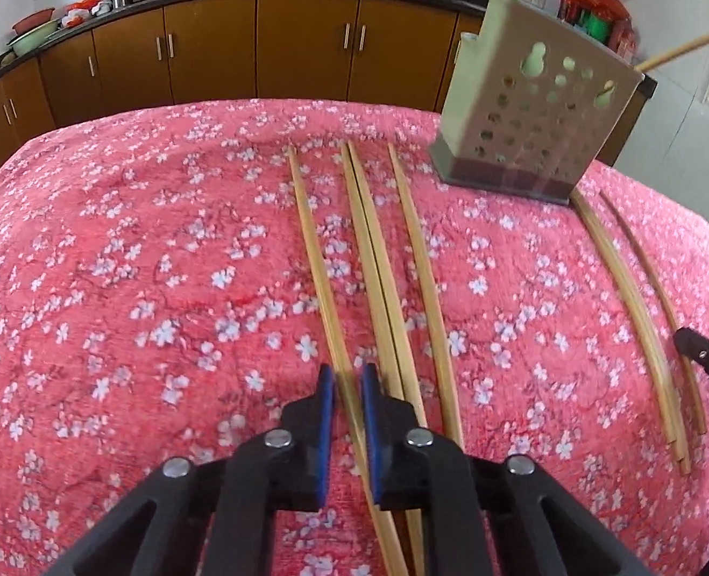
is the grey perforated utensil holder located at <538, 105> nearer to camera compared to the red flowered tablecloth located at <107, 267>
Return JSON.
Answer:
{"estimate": false}
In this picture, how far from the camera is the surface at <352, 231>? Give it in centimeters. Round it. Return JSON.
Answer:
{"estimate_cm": 17}
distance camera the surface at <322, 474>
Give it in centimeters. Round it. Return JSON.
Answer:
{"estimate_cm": 7}
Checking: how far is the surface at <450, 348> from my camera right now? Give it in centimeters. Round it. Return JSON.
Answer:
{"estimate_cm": 13}
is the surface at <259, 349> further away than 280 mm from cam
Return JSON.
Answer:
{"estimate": false}
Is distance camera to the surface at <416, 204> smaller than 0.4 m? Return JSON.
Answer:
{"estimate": true}
